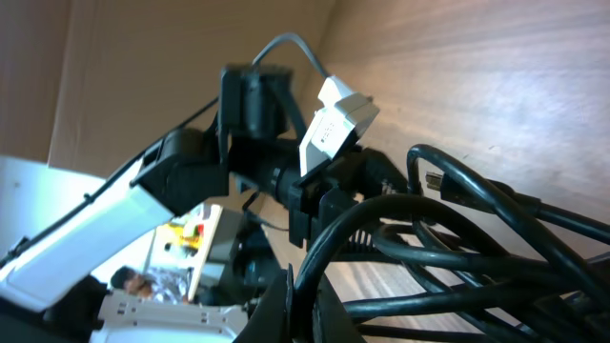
<question>Determine whether point 202,292 is positioned at a distance of less than 1.1 m from the camera. Yes or no?</question>
<answer>No</answer>
<question>Between point 51,40 and point 554,197, what's closest to the camera?</question>
<answer>point 554,197</answer>
<question>Is point 171,107 less than 1.1 m out from the lens? Yes or no?</question>
<answer>Yes</answer>
<question>What is the true 3D distance from point 554,197 to point 380,23? (in m) Digits only.</question>
<answer>0.487</answer>
<question>For this image, determine the depth of point 380,23. (in m) Digits only.</question>
<answer>0.636</answer>
<question>From this vantage point, how far off is point 128,30? (in m) Digits only.</question>
<answer>0.755</answer>
<question>Tell me the distance between the camera and point 148,187. (in m) Digits only.</question>
<answer>0.282</answer>
<question>Give me the direct distance from point 148,187 to point 128,30. (in m) Digits only.</question>
<answer>0.662</answer>
